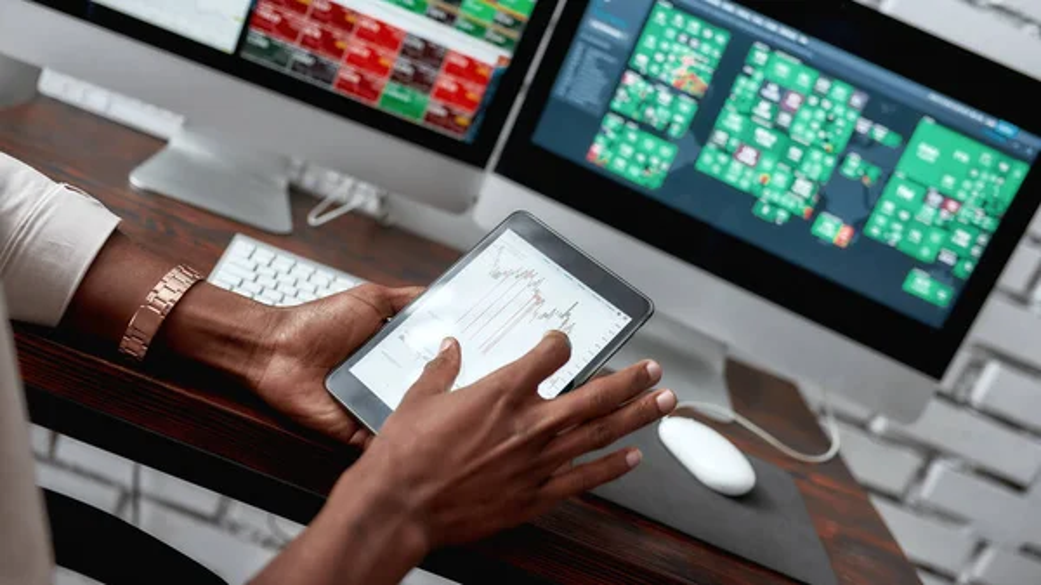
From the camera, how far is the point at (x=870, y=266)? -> About 137.9cm.
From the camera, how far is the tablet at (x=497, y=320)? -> About 113.2cm.
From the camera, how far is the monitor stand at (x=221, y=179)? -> About 145.3cm.
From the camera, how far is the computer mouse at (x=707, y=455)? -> About 124.8cm.
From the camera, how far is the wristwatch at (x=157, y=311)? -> About 108.6cm.
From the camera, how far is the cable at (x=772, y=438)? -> About 141.3cm.
